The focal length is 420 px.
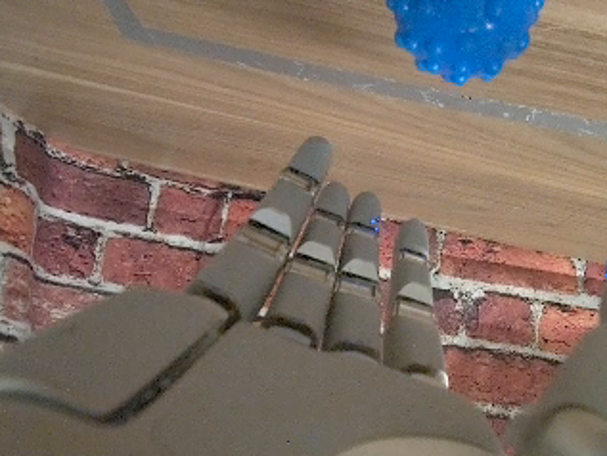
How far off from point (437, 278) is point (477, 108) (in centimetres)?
29.6

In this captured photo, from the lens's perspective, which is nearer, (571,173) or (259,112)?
(571,173)

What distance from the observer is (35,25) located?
0.361 m

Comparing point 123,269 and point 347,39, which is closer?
point 347,39

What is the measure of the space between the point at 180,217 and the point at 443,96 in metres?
0.416

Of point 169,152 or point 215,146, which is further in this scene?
point 169,152

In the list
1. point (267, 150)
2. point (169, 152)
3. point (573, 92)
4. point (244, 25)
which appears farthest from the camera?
point (169, 152)

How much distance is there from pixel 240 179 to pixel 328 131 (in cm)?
19.6

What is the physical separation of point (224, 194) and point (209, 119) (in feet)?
0.646

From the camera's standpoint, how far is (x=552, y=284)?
0.496 meters

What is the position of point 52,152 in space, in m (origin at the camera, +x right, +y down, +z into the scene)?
(-0.289, -0.080, 0.592)

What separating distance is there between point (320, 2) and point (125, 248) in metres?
0.445

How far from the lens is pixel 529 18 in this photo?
0.152m

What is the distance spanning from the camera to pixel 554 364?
1.509 feet

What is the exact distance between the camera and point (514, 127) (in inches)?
11.25

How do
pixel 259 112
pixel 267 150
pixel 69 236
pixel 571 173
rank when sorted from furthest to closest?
pixel 69 236 > pixel 267 150 > pixel 259 112 > pixel 571 173

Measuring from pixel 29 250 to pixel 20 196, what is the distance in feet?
0.173

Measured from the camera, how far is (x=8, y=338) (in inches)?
18.46

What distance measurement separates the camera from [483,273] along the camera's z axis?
1.717 feet

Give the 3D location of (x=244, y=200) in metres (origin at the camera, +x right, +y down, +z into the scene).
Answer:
(-0.072, -0.032, 0.602)

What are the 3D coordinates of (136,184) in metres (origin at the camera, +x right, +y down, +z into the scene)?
(-0.206, -0.049, 0.615)

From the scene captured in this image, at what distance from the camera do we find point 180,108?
0.414 metres

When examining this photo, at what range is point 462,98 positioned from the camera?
276mm
